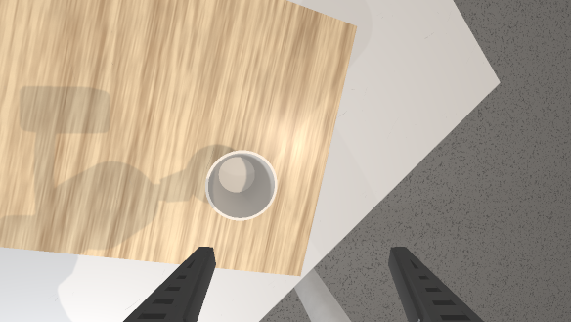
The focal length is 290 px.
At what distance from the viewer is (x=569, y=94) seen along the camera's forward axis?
171.9 cm

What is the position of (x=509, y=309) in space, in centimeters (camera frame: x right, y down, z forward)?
(139.0, 91.9, 177.7)

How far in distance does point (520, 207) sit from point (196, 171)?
204.3 cm

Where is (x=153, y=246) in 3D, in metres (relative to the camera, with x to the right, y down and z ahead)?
(-0.176, 0.113, 0.395)

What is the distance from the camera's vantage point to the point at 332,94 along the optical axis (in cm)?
43.1

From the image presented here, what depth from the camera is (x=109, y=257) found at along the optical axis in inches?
15.15

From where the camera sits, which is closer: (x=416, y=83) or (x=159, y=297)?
(x=159, y=297)

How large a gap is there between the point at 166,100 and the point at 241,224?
0.196 meters

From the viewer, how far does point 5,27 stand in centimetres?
33.4

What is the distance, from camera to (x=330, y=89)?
0.430 meters

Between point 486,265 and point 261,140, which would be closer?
point 261,140

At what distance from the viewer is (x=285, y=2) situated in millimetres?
401

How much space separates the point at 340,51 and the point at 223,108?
19.2cm

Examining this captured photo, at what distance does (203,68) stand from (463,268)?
6.112 feet

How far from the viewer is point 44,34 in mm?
343

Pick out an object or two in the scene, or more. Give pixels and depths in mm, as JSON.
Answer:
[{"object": "cup", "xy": [241, 185], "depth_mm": 410}]

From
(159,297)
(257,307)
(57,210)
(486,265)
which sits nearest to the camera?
(159,297)

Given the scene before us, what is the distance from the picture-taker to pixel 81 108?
35.9 cm
